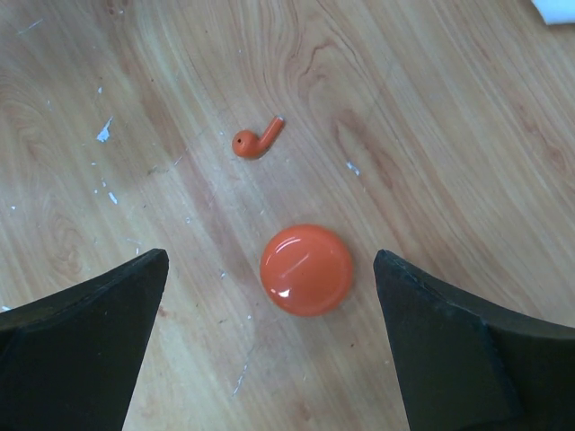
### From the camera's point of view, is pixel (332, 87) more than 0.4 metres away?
no

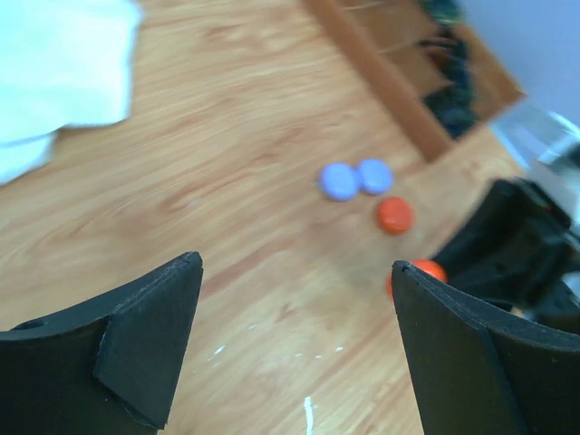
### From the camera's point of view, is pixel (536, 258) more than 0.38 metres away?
no

